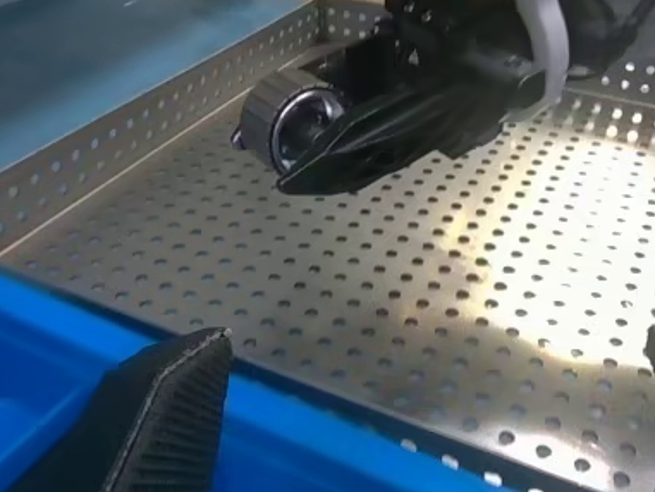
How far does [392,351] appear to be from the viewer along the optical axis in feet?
0.96

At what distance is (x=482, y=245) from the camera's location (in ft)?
1.17

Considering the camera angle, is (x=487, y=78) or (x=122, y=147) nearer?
(x=487, y=78)

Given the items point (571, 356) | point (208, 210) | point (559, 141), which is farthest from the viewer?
point (559, 141)

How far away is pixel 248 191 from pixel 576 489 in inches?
10.40

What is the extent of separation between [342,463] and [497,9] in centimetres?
16.4

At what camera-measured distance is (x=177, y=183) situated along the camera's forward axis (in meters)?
0.41

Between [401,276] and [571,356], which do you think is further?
[401,276]

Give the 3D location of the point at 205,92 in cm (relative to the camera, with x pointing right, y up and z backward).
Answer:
(-8.4, 10.6, -48.1)

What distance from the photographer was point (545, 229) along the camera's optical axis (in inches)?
14.46

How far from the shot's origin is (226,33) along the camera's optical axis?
616mm

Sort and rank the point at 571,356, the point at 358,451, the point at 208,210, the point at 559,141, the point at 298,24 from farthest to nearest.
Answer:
the point at 298,24
the point at 559,141
the point at 208,210
the point at 571,356
the point at 358,451

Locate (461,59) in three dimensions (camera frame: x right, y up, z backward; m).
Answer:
(0.047, 0.065, -0.237)

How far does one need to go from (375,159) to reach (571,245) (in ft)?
0.55

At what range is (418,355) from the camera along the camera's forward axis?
11.41 inches

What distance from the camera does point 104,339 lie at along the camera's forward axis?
222mm

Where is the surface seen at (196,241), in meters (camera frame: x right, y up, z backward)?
(-0.069, 0.001, -0.364)

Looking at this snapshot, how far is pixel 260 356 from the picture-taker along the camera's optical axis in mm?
291

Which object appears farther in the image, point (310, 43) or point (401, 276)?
point (310, 43)

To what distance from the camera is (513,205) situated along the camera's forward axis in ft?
1.27

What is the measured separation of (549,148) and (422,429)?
285 mm

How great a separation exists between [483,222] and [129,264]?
0.19 metres

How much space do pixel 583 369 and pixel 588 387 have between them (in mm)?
11
